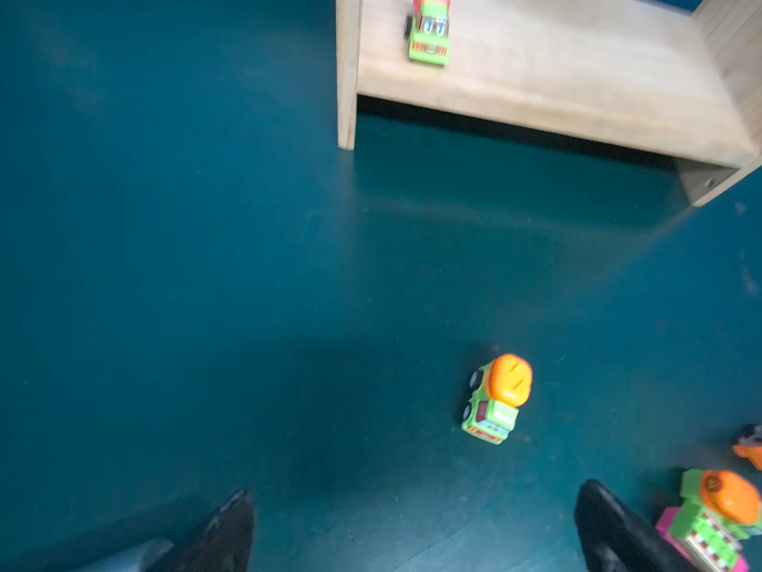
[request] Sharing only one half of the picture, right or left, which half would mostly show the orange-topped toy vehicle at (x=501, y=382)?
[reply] right
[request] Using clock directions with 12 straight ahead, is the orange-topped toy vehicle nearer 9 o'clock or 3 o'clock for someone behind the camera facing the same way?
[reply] 3 o'clock
